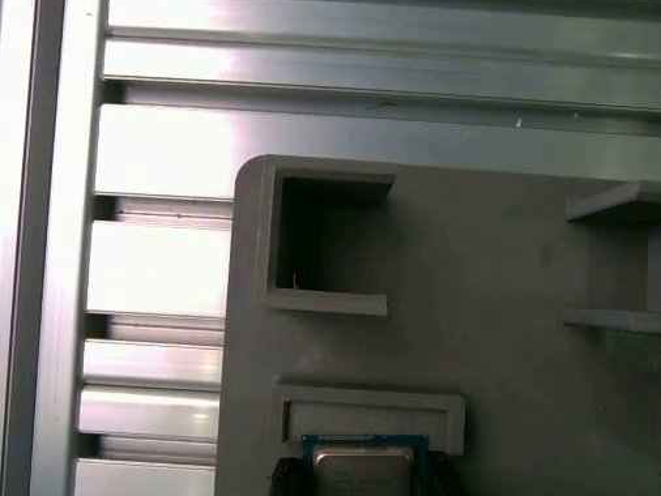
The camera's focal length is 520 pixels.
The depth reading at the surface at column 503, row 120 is 17.9 cm.
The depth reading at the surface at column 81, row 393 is 17.1 cm.
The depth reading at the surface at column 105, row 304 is 17.3 cm.
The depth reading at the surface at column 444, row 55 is 18.0 cm.
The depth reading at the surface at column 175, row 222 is 17.8 cm.
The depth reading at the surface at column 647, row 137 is 17.7 cm.
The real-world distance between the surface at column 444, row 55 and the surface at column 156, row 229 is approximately 11.5 cm.
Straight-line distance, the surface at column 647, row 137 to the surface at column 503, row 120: 5.0 cm.
